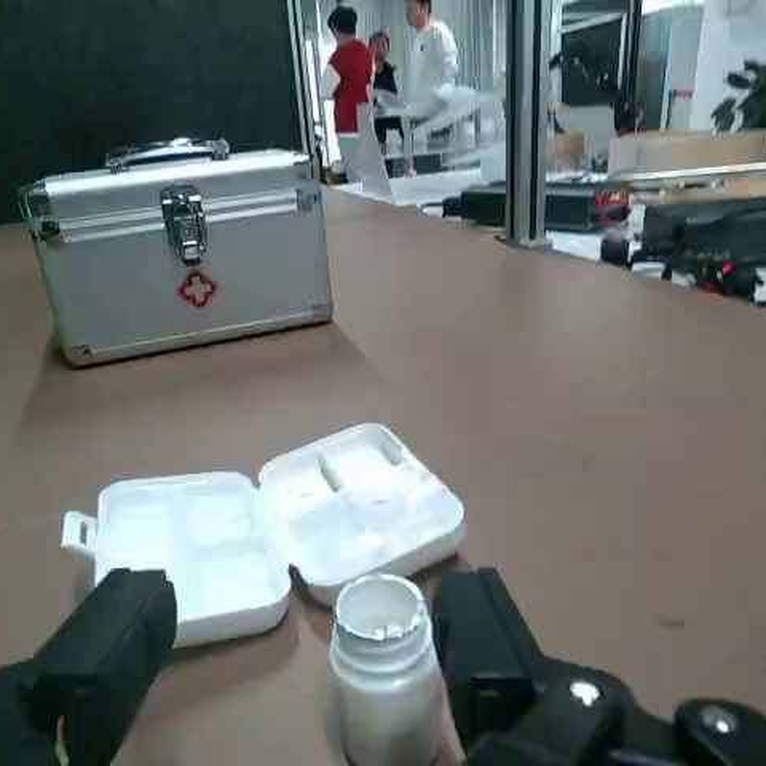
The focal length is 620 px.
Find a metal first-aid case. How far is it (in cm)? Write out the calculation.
Pixel: (200, 248)
Edge pixels: (42, 269), (323, 218)
Size in pixels = √((323 - 42)² + (269 - 218)²) = 286 px
Physical size ≈ 24.3 cm
Distance from the camera = focal length · physical size / size in pixels = 620 · 24.3 / 286 = 52.7 cm
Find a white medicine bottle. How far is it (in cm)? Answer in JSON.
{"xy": [383, 661], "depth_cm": 16.9}
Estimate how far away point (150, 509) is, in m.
0.300
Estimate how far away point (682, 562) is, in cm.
25.9
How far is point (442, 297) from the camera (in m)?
0.651
